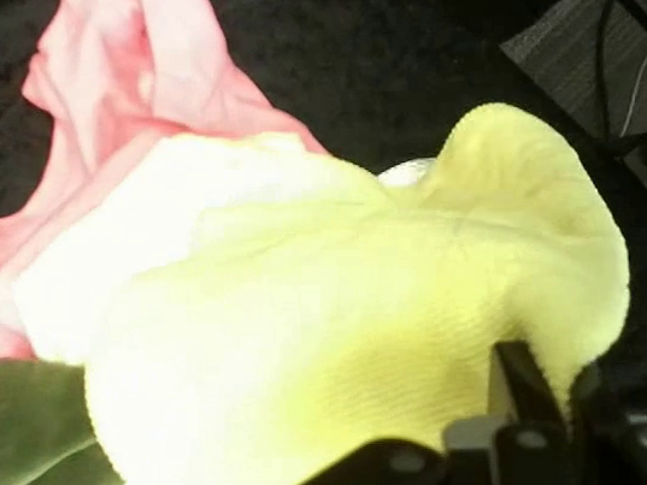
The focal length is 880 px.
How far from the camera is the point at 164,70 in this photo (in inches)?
17.87

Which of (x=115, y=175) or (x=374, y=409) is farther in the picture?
(x=115, y=175)

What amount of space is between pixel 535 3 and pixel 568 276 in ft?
1.245

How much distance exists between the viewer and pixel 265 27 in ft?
1.583

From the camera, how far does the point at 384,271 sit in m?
0.172

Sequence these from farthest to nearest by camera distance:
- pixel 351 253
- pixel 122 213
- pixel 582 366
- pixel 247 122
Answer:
pixel 247 122 > pixel 122 213 > pixel 351 253 > pixel 582 366

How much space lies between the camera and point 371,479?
0.114 m

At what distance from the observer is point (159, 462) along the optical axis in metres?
0.171

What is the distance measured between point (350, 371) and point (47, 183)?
0.341 m

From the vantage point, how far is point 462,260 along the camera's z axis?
169mm

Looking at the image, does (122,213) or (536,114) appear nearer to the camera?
(122,213)

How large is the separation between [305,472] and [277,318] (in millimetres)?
30

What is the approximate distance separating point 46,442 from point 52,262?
8.4cm

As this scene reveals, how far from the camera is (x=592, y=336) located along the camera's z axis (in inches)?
6.04

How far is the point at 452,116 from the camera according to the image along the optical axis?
0.495 m

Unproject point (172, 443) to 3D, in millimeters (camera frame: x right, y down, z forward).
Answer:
(-29, 39, 171)

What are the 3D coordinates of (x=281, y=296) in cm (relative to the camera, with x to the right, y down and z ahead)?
(-0.8, 1.1, 17.6)

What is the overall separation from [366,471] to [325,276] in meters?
0.064

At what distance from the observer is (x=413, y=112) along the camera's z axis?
0.492m

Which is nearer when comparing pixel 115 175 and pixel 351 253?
pixel 351 253

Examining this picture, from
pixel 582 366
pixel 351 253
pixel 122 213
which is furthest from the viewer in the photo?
pixel 122 213

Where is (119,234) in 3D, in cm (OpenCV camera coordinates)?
(-9.3, -0.4, 41.4)
